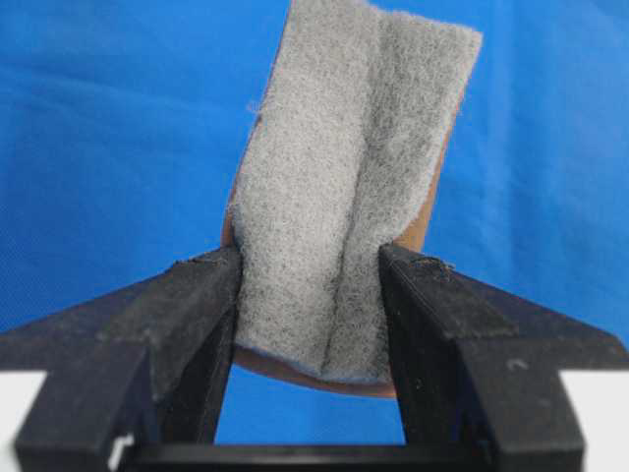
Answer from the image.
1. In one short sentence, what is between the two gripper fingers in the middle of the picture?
It is a piece of fuzzy gray fabric-like material.
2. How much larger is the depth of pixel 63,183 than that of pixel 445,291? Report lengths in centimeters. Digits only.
19.0
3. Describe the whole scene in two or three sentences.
A black two-fingered gripper reaches in from the bottom of the view, with its fingers on either side of a piece of fuzzy gray fabric-like material. The gray piece has a lengthwise crease or fold and an orange-brown layer showing along its edges. Everything lies over a bright blue, slightly wrinkled surface that looks like cloth.
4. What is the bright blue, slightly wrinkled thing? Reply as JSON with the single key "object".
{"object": "cloth-like background covering"}
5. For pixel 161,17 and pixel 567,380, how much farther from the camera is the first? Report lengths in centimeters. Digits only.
25.3
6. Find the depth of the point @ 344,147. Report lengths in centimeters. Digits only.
15.7
